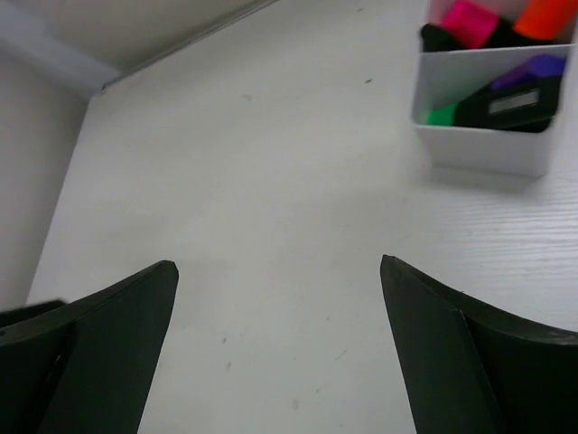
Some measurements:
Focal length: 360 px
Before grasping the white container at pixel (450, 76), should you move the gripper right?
Yes.
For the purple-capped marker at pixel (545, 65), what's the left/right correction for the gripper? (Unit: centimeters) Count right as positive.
+15.9
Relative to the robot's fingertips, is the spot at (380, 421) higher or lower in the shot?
Lower.
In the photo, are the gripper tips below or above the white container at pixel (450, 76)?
Below.
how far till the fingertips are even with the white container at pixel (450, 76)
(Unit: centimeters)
17.1
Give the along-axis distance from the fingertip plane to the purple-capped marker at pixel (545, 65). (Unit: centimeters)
12.6
